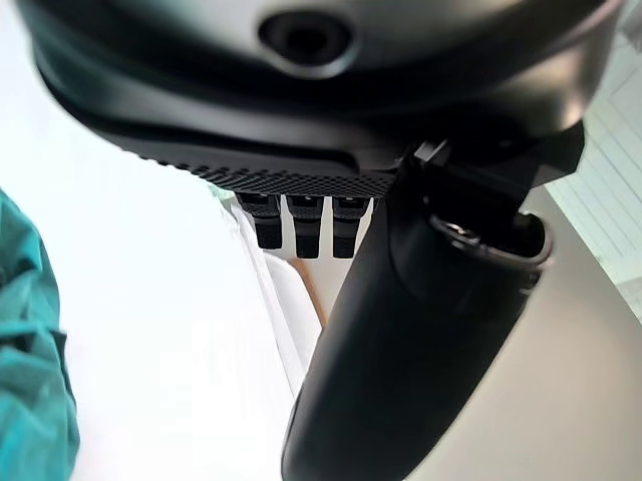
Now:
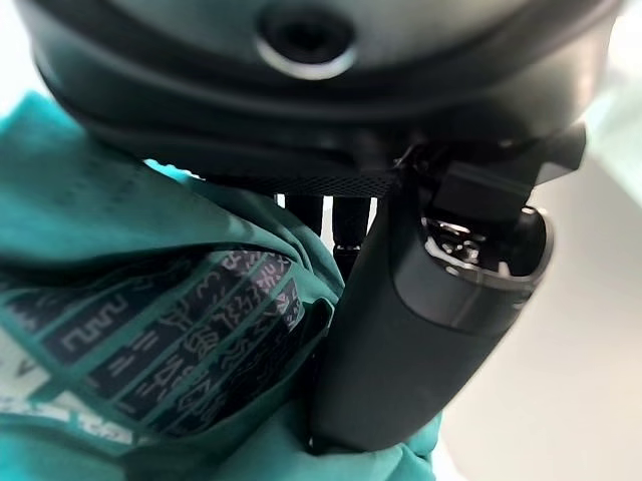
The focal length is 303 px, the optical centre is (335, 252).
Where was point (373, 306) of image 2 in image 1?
on the gripper
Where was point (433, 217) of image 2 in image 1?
on the gripper
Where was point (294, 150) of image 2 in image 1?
on the gripper
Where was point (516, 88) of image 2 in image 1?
on the gripper
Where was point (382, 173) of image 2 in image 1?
on the gripper
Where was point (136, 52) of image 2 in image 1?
on the gripper
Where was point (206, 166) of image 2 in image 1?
on the gripper
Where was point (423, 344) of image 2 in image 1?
on the gripper
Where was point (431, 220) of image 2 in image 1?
on the gripper
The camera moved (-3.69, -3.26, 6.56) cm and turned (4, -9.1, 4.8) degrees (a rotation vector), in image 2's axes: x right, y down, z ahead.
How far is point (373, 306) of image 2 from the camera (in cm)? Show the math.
Match in image 1: it moves with the camera, so can't triangulate
Depth by eye ≈ 6.6 cm
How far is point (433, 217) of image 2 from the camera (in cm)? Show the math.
Match in image 1: it moves with the camera, so can't triangulate
Depth by eye ≈ 6.2 cm
